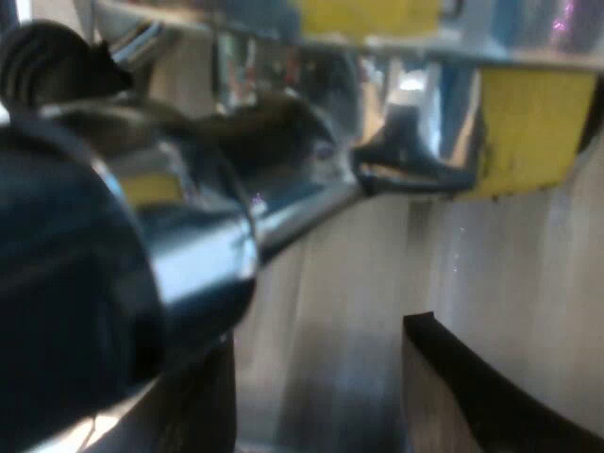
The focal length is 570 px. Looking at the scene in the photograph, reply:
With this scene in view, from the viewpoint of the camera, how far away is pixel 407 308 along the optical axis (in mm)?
167

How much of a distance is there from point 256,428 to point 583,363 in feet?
0.34

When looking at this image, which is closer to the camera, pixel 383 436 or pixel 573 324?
pixel 573 324

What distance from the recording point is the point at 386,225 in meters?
0.16

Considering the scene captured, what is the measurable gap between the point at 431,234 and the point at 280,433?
8.7cm

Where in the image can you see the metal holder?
[189, 245]

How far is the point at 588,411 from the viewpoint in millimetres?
171

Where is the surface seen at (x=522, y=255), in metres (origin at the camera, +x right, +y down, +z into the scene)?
(0.058, 0.005, 0.158)

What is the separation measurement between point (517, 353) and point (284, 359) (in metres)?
0.07

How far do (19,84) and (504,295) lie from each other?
13.9 centimetres

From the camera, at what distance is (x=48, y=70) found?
0.14 m

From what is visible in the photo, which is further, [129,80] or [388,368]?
[388,368]

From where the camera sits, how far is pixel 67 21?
15.2cm

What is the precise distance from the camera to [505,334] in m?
0.17

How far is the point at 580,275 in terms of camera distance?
15.8 cm

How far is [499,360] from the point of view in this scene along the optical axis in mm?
168

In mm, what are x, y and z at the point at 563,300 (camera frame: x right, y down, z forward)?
(70, 17, 160)

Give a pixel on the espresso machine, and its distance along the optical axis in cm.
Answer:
(528, 245), 15.7 cm
